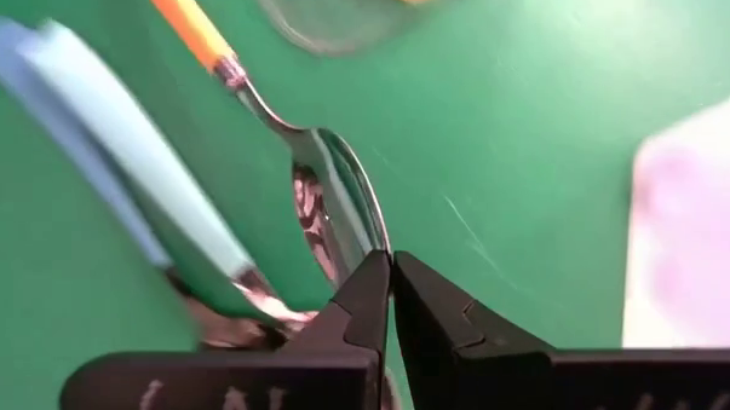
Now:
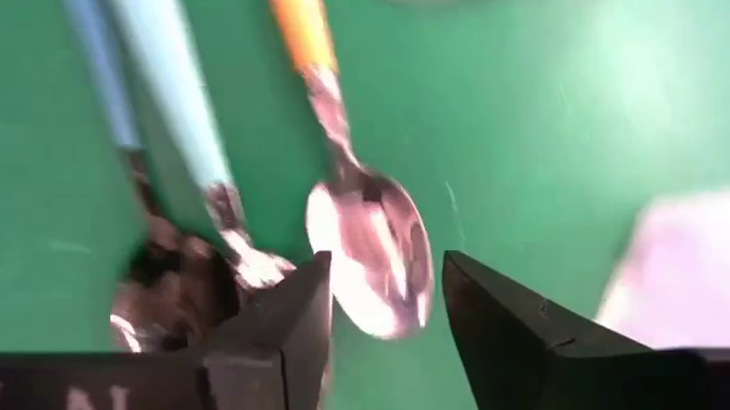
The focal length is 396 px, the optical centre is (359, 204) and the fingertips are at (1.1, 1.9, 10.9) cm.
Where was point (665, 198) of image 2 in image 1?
[657, 131]
